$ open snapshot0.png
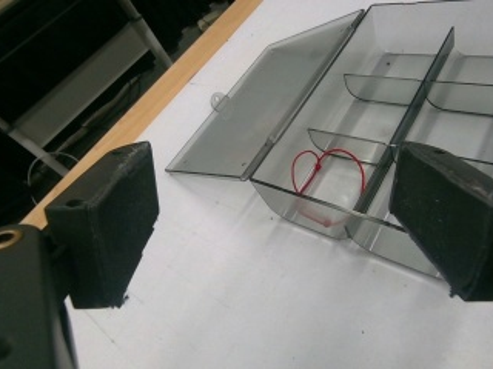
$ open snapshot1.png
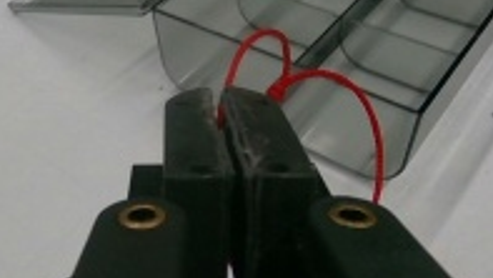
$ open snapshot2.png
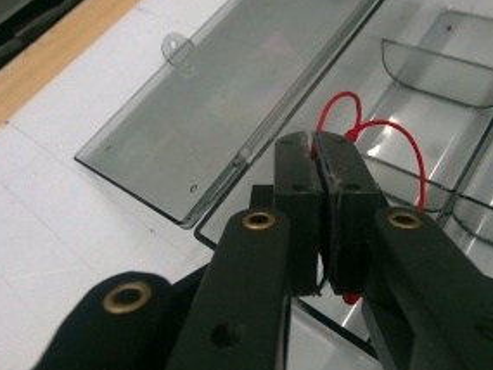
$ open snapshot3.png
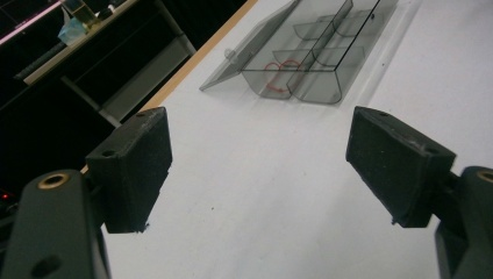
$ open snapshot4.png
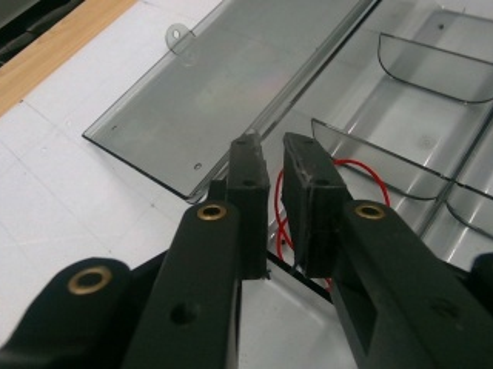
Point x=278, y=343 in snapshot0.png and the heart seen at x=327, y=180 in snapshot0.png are 10.8 cm apart.
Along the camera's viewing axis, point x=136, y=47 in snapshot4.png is 23.9 cm out.
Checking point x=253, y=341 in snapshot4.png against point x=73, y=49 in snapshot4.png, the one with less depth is point x=253, y=341 in snapshot4.png.
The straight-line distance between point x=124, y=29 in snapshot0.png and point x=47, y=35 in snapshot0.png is 33.9 cm.
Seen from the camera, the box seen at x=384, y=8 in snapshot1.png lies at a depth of 30.2 cm.
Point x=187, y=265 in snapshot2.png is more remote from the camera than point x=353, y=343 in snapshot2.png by 4.2 cm.
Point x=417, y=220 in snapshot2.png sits 7.3 cm from the camera.
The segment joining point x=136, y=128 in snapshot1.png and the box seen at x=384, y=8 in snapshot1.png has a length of 14.9 cm.
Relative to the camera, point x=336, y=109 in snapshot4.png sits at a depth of 15.8 cm.
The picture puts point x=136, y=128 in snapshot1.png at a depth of 24.7 cm.
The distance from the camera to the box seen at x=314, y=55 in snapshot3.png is 30.0 cm.
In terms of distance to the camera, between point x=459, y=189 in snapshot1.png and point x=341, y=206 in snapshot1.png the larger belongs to point x=459, y=189 in snapshot1.png.
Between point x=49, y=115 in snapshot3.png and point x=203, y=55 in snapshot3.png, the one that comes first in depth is point x=203, y=55 in snapshot3.png.
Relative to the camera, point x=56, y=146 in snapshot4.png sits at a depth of 20.8 cm.
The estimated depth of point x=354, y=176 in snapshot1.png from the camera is 22.7 cm.
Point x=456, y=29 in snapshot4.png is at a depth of 17.6 cm.
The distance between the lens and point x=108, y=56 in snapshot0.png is 160.0 cm.
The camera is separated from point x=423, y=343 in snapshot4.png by 4.4 cm.
